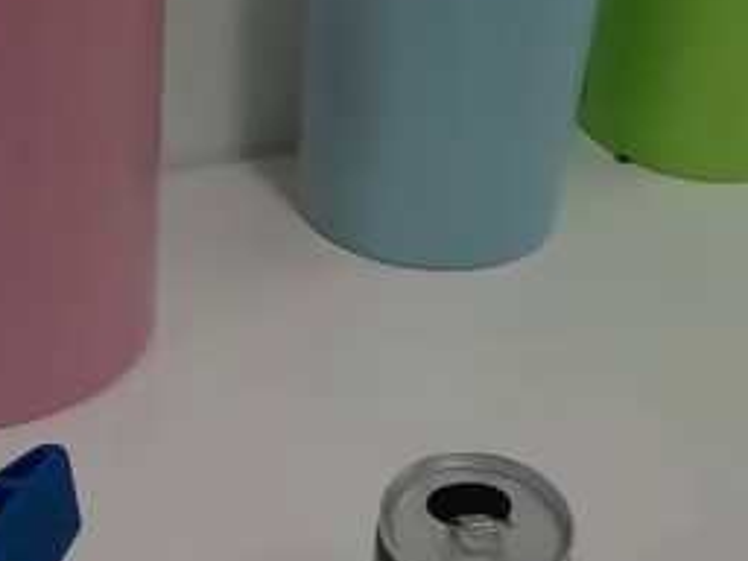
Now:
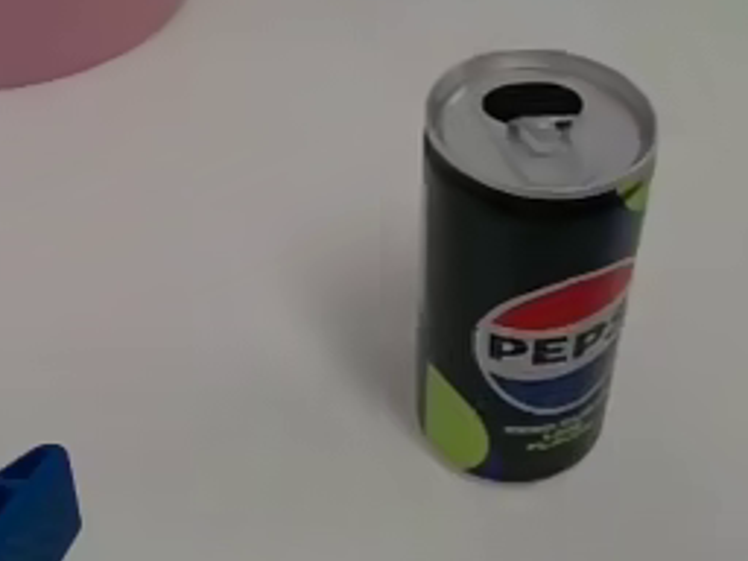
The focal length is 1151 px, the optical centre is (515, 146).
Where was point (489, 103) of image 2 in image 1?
[432, 503]
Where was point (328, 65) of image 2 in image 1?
[278, 414]
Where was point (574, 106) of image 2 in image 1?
[504, 508]
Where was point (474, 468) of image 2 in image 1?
out of view
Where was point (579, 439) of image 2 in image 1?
out of view
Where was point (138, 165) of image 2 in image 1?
[100, 513]
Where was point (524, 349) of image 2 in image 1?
out of view
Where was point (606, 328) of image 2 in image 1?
out of view
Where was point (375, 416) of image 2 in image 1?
out of view
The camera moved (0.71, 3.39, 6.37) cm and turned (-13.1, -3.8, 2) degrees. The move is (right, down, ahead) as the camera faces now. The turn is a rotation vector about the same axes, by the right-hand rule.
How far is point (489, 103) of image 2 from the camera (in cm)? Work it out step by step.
Same point in image 1: (432, 503)
Lens distortion: small
With the camera's turn undone = (432, 503) rotated by (13.1, 3.8, -2) degrees = (518, 230)
Disparity in y = 230 − 103 = 127 px
Pixels from centre = 230 − 146 = 84 px
Depth = (focal length × move down − pixels from centre × move ahead) / disparity = (1151 × 3.39 − 84 × 6.37) / 127 = (3901.89 − 535.08) / 127 = 3366.81 / 127 = 26.5 cm
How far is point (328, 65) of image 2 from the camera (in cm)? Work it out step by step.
Same point in image 1: (278, 414)
Lens distortion: small
With the camera's turn undone = (278, 414) rotated by (13.1, 3.8, -2) degrees = (367, 151)
Disparity in y = 151 − 65 = 86 px
Pixels from centre = 151 − 146 = 5 px
Depth = (focal length × move down − pixels from centre × move ahead) / disparity = (1151 × 3.39 − 5 × 6.37) / 86 = (3901.89 − 31.85) / 86 = 3870.04 / 86 = 45.0 cm
